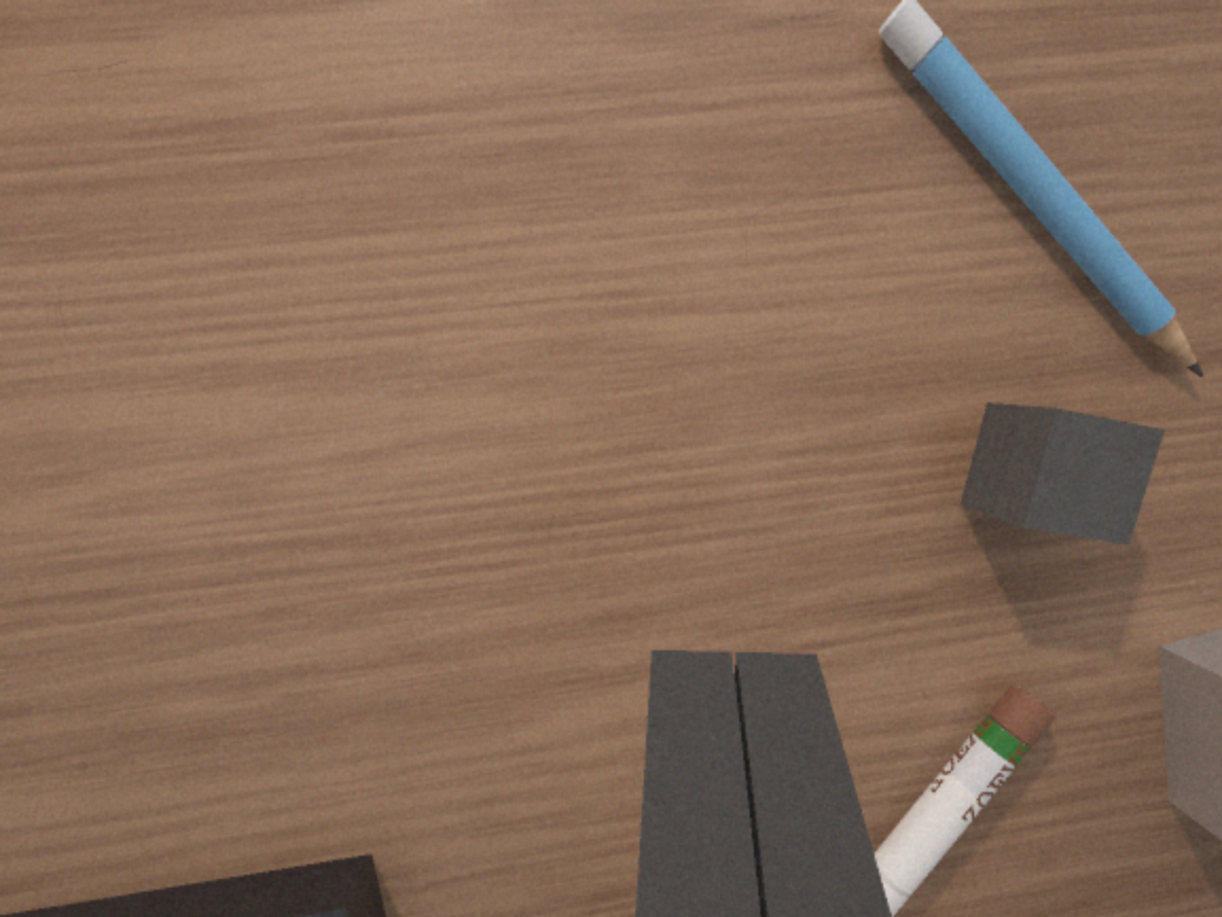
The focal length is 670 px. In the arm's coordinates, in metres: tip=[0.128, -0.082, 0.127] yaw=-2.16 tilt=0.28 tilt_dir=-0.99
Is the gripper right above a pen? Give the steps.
Pen: pixel (1032, 176)
Going straight down, the gripper lands at: (666, 529)
Error right in the image ≈ 0.096 m
Error up in the image ≈ 0.101 m
Image right, in the arm's axes = (cos(yaw), sin(yaw)) = (cos(-2.16), sin(-2.16)) = (-0.556, -0.831)
Image up, in the arm's axes = (-sin(yaw), cos(yaw)) = (0.831, -0.556)
Move = error right × image right + error up × image up = 0.096 × (-0.556, -0.831) + 0.101 × (0.831, -0.556) = (0.031, -0.136) m
New position = tip + move = (0.128, -0.082) + (0.031, -0.136) = (0.159, -0.218) m
Length of the move = √(0.031² + (-0.136)²) = 0.139 m
Lined up (within 0.02 m)? 0.139 ≥ 0.02, so no
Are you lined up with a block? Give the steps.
Block: pixel (1062, 471)
Going straight down, the gripper lands at: (666, 529)
Error right in the image ≈ 0.101 m
Error up in the image ≈ 0.023 m
Image right, in the arm's axes = (cos(yaw), sin(yaw)) = (cos(-2.16), sin(-2.16)) = (-0.556, -0.831)
Image up, in the arm's axes = (-sin(yaw), cos(yaw)) = (0.831, -0.556)
Move = error right × image right + error up × image up = 0.101 × (-0.556, -0.831) + 0.023 × (0.831, -0.556) = (-0.037, -0.097) m
New position = tip + move = (0.128, -0.082) + (-0.037, -0.097) = (0.091, -0.179) m
Length of the move = √((-0.037)² + (-0.097)²) = 0.104 m
Lined up (within 0.02 m)? 0.104 ≥ 0.02, so no
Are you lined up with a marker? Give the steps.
Marker: pixel (960, 793)
Going straight down, the gripper lands at: (666, 529)
Error right in the image ≈ 0.095 m
Error up in the image ≈ -0.084 m
Image right, in the arm's axes = (cos(yaw), sin(yaw)) = (cos(-2.16), sin(-2.16)) = (-0.556, -0.831)
Image up, in the arm's axes = (-sin(yaw), cos(yaw)) = (0.831, -0.556)
Move = error right × image right + error up × image up = 0.095 × (-0.556, -0.831) + (-0.084) × (0.831, -0.556) = (-0.123, -0.032) m
New position = tip + move = (0.128, -0.082) + (-0.123, -0.032) = (0.005, -0.114) m
Length of the move = √((-0.123)² + (-0.032)²) = 0.127 m
Lined up (within 0.02 m)? 0.127 ≥ 0.02, so no
